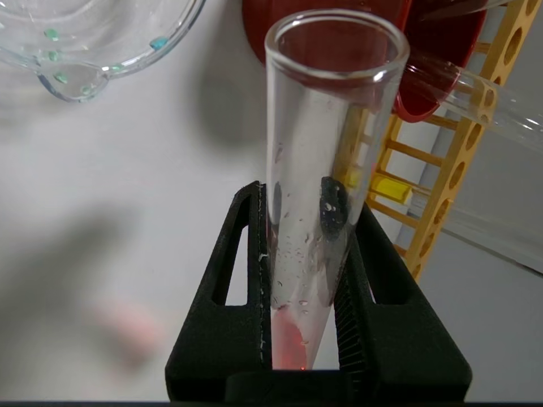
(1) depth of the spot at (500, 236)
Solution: 0.439 m
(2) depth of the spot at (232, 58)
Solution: 0.191 m
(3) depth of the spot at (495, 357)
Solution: 0.461 m
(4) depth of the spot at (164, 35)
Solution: 0.155 m
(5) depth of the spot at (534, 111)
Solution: 0.403 m
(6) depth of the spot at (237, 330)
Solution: 0.081 m
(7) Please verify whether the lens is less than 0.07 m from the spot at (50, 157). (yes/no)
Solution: no
